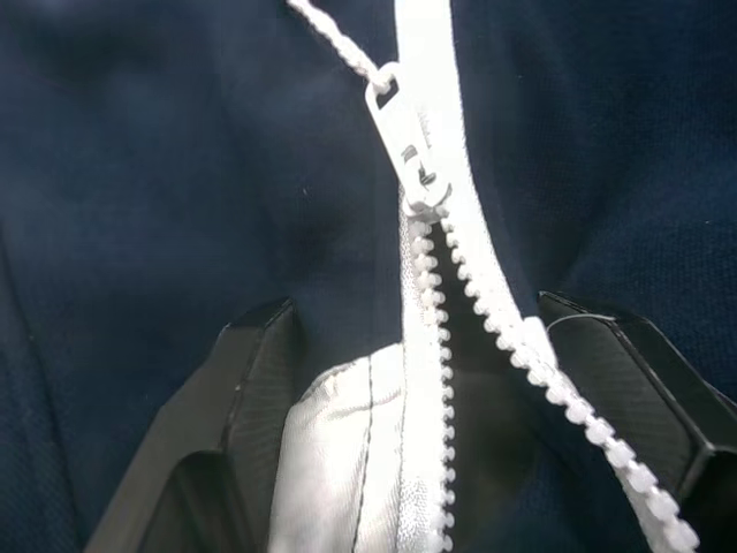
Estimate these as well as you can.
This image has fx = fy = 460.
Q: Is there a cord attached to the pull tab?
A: Yes, a white cord.
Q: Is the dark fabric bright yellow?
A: No, the fabric is dark navy blue.
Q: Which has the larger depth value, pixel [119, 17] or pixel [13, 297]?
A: pixel [119, 17]
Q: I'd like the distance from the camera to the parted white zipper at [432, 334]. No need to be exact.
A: 9 cm
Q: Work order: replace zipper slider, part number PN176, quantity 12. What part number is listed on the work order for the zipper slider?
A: PN176
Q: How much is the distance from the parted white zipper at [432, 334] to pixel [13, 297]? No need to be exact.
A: 8 cm
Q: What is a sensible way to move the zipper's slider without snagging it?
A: Hold the fabric taut and pull the slider smoothly along the line of the teeth.
